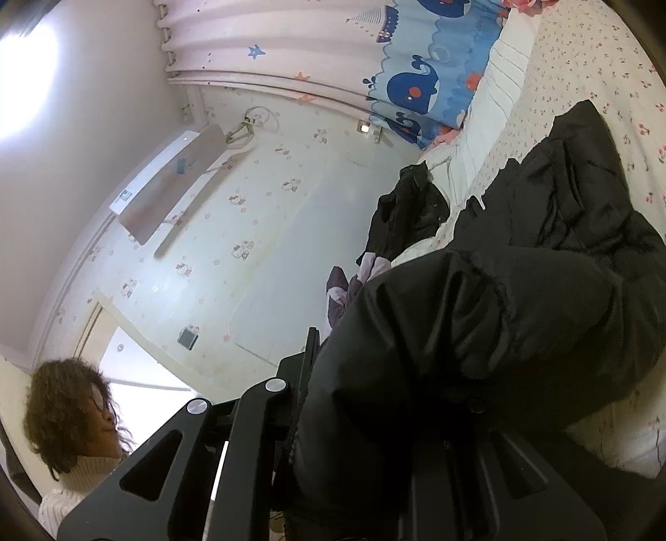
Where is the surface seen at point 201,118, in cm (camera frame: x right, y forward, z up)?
(-121.8, 184.6, 142.0)

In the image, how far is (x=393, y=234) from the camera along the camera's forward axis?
41.08 inches

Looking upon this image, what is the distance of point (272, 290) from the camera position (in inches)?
51.85

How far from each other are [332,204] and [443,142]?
0.769m

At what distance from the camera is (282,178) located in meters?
1.653

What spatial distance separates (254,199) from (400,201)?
0.969 metres

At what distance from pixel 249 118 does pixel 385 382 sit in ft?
7.396

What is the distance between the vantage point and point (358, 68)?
96.7cm

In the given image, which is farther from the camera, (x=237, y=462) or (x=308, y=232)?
(x=308, y=232)

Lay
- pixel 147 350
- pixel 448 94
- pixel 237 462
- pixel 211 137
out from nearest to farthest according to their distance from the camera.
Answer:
1. pixel 237 462
2. pixel 448 94
3. pixel 147 350
4. pixel 211 137

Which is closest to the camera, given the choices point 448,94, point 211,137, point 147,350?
point 448,94

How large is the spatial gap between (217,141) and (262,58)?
0.752 m

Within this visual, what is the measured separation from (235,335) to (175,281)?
503 mm

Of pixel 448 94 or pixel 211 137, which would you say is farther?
pixel 211 137

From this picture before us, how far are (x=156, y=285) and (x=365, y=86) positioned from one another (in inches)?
62.69

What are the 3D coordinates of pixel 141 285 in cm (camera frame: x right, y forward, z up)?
(-116.4, 125.0, -9.1)

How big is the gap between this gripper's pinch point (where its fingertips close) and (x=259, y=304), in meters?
1.221

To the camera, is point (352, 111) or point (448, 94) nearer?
point (448, 94)

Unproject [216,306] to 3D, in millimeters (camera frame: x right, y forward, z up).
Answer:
(-611, 1253, -187)

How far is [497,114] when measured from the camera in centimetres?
53.5

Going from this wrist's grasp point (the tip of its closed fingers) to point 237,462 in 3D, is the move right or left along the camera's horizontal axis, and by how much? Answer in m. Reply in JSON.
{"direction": "left", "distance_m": 0.024}

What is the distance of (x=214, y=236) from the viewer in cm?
143.1

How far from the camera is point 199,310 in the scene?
1.232 m

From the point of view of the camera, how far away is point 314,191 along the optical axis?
1.591m

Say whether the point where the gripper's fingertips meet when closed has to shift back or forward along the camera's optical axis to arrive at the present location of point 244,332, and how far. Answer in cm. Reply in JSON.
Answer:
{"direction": "forward", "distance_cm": 108.8}

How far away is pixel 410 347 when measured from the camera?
6.9 cm

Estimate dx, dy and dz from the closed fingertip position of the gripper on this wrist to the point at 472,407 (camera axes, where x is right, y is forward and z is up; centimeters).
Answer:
(4.3, -6.5, -0.7)
